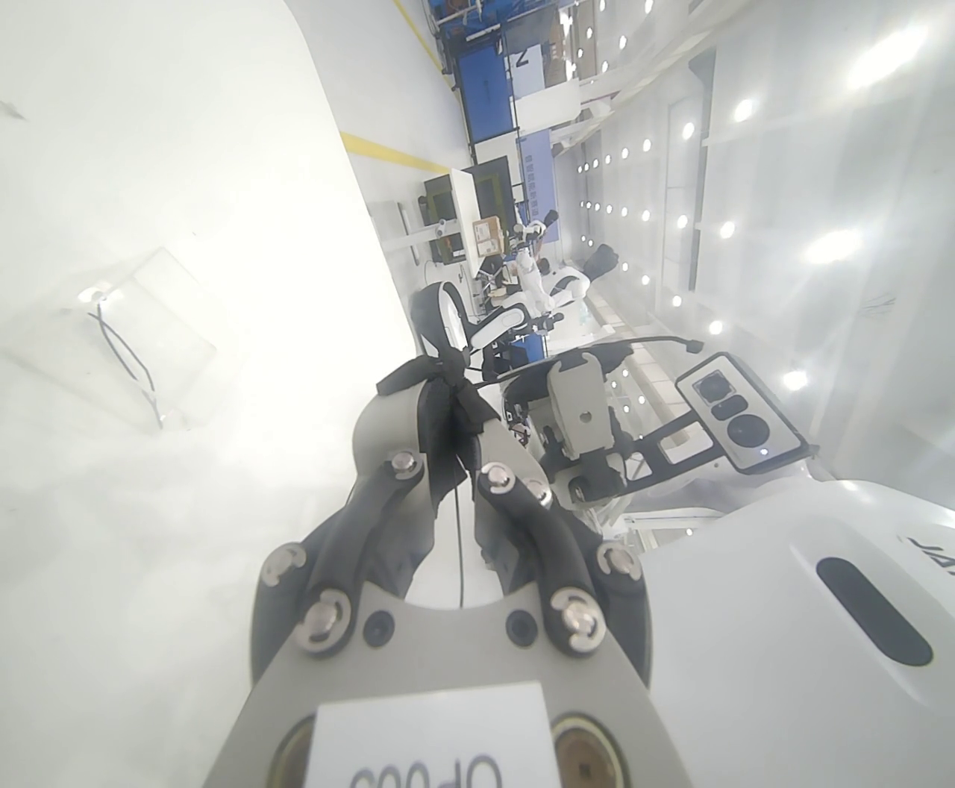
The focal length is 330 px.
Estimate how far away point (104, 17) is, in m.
0.253
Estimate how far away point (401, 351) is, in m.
0.711
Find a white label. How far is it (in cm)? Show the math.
Position in the image: (486, 737)
Edges: (313, 735), (550, 735)
Size in pixels = 550 − 313 = 237 px
Actual size ≈ 3.4 cm
Distance = focal length × actual size ÷ size in pixels = 330 × 3.4 ÷ 237 = 4.7 cm
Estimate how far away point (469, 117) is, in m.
5.225
